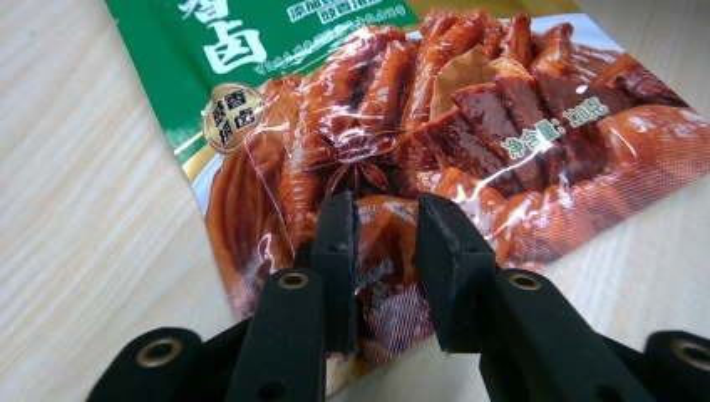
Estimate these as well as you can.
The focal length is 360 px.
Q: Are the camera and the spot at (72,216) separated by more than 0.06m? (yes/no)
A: yes
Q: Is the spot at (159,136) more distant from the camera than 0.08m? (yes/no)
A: yes
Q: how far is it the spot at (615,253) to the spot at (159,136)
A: 0.164m
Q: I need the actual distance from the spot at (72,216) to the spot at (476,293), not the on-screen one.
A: 0.134m
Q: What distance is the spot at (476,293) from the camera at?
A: 0.072m
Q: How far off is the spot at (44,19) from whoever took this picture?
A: 0.167m
